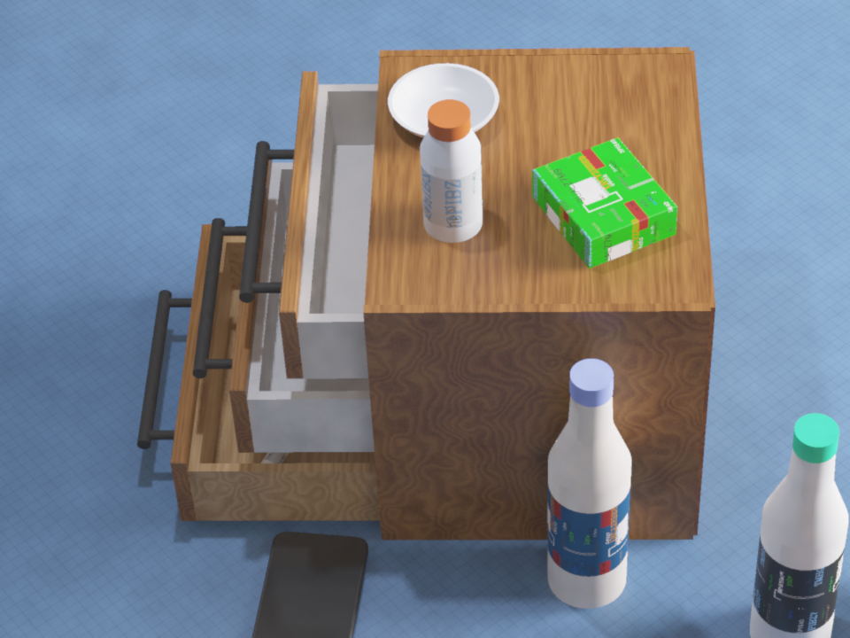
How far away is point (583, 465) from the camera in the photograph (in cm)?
164.0

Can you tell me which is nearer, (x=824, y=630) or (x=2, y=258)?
(x=824, y=630)

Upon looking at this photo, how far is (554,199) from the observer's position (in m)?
1.650

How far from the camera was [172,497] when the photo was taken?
6.033ft

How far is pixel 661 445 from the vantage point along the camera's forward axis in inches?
67.34

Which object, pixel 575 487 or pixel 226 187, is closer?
pixel 575 487

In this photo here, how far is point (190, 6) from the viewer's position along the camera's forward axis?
7.424 feet

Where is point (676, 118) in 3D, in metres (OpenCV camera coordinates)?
(0.189, -0.151, 1.743)

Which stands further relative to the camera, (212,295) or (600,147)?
(212,295)

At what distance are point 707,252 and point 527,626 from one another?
31.9 cm

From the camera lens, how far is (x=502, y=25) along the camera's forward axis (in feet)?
7.303

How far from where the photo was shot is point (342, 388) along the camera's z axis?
178.7 centimetres

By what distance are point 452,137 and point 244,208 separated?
0.502m

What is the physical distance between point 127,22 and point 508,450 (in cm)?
74.4

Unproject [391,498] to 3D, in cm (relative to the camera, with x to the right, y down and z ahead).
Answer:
(-2.5, 13.7, 176.4)

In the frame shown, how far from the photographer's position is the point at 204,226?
1.934 meters

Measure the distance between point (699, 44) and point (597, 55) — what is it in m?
0.422
